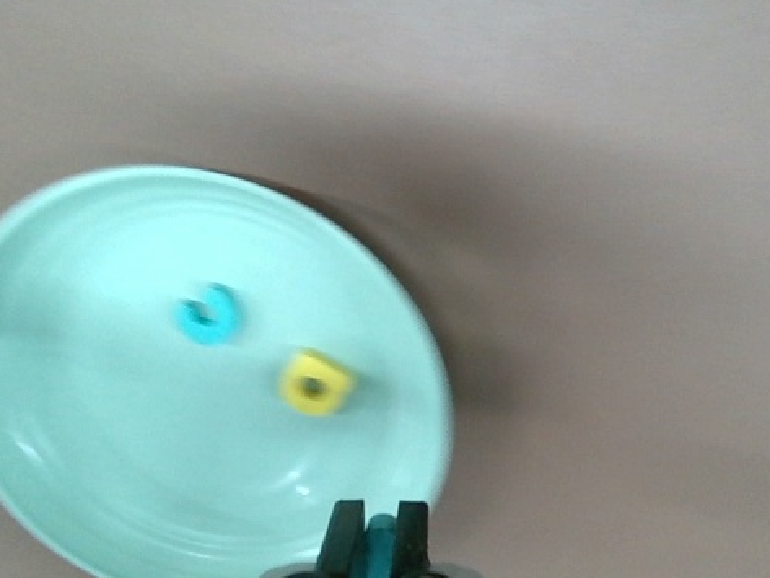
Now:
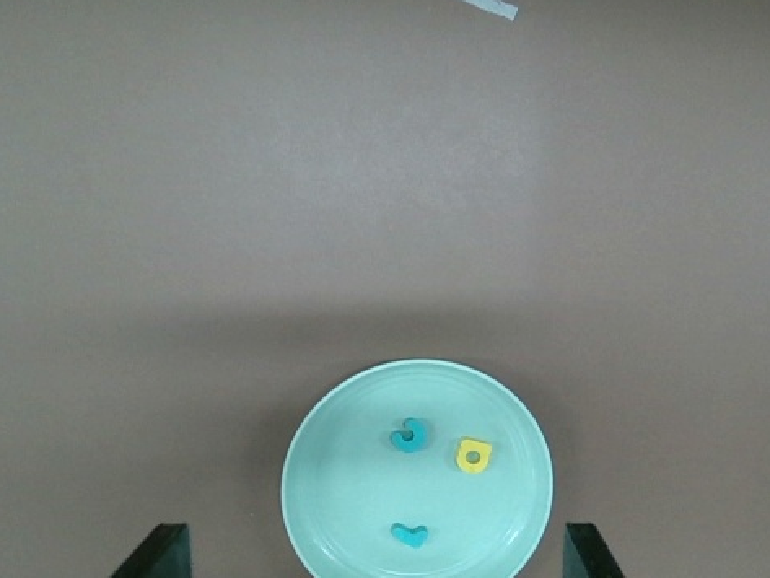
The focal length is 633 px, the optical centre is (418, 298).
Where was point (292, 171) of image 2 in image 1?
out of view
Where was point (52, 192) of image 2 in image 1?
out of view
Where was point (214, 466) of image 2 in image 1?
out of view
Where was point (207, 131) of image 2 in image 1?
out of view
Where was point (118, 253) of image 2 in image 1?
out of view
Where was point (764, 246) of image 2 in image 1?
out of view
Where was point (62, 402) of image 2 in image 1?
out of view
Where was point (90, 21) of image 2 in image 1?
out of view
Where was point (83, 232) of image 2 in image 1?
out of view
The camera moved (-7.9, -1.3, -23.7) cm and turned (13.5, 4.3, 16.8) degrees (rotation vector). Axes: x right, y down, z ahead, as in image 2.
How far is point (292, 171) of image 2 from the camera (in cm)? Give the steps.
Match in image 1: out of view, so can't triangulate
Depth ≈ 44.8 cm
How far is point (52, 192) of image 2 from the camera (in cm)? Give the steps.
Match in image 1: out of view, so can't triangulate
Depth ≈ 43.6 cm
